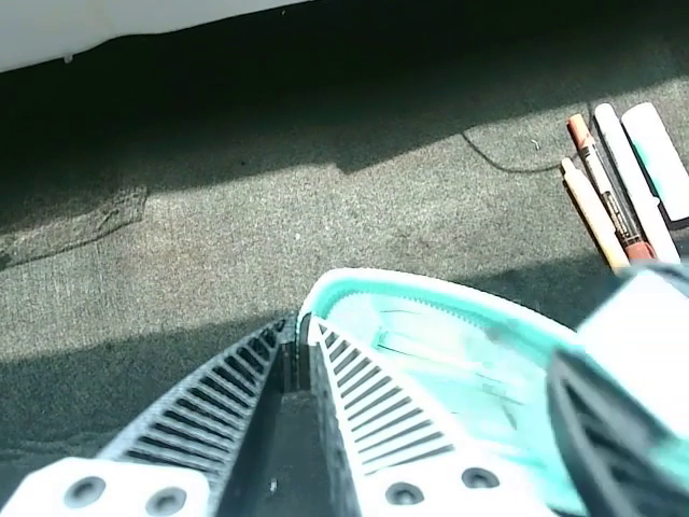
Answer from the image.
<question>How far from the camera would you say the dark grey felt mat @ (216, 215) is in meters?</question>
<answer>0.270 meters.</answer>
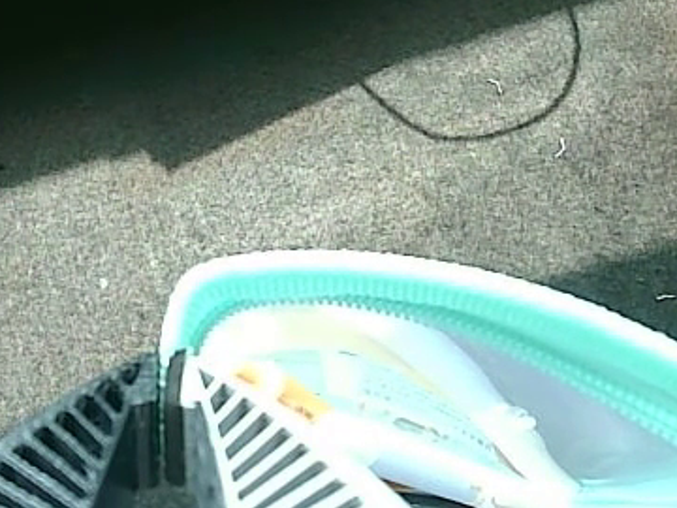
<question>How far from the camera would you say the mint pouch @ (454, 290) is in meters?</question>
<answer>0.162 meters.</answer>
